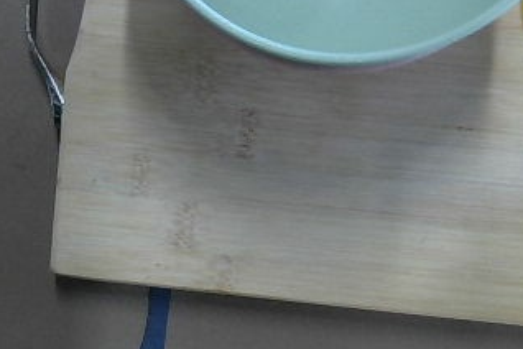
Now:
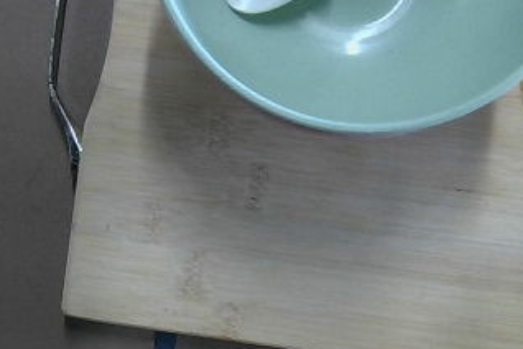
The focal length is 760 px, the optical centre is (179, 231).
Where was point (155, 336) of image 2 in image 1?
[149, 293]
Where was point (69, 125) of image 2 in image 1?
[50, 77]
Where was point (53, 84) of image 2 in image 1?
[31, 34]
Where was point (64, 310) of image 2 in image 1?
[54, 268]
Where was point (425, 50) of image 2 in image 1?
out of view
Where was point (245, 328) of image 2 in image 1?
[241, 281]
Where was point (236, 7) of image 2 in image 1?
out of view
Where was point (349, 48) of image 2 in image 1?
out of view
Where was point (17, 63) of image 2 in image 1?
out of view
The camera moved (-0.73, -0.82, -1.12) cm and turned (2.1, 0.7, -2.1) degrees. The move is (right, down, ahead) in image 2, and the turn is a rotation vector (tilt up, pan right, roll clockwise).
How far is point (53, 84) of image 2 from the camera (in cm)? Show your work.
Same point in image 1: (31, 34)
Lens distortion: small
With the camera's turn undone = (31, 34) rotated by (-2.1, -0.7, 2.1) degrees = (29, 58)
Disparity in y = 58 - 84 = -26 px
Pixels from centre = 58 - 231 = -173 px
Depth = (focal length × move down - pixels from centre × move ahead) / disparity = (760 × (-0.82) - (-173) × (-1.12)) / (-26) = (-623.2 - 193.76) / (-26) = -816.96 / (-26) = 31.4 cm
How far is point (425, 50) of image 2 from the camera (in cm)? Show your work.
Same point in image 1: out of view, so can't triangulate
Depth by eye ≈ 26.4 cm
